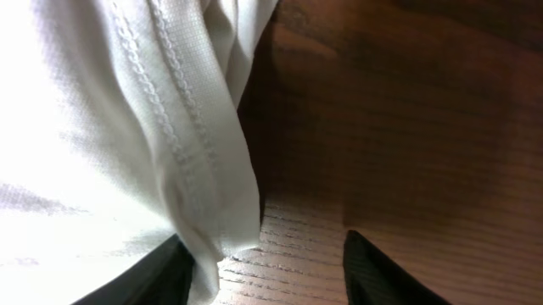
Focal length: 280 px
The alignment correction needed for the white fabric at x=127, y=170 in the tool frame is 48 millimetres left and 26 millimetres up.
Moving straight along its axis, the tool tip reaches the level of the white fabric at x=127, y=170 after 10 millimetres.
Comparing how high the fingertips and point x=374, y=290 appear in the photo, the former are higher.
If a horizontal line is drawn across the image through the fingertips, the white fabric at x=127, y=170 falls above it.
